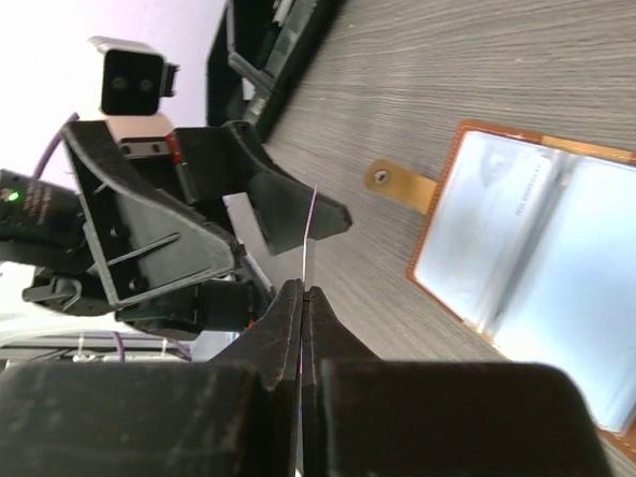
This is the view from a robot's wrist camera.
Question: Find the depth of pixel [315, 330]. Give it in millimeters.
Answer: 98

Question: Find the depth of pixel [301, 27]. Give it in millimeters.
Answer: 425

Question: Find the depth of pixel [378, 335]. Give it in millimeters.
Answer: 300

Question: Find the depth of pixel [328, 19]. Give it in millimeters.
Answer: 433

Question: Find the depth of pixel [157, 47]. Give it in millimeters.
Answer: 645

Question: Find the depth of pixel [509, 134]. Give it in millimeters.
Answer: 219

